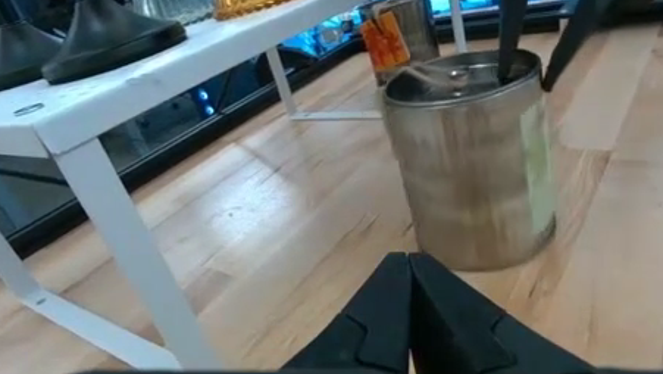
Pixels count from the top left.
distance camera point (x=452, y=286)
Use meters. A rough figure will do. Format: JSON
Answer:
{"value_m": 0.09}
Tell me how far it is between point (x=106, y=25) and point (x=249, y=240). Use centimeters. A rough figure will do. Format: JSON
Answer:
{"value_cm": 17}
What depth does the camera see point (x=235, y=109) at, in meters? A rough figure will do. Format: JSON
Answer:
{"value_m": 0.62}
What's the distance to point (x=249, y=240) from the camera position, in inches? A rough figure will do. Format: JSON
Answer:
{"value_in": 14}
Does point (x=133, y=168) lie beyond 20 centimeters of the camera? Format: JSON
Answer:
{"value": true}
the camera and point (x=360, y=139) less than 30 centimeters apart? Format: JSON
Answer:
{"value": false}
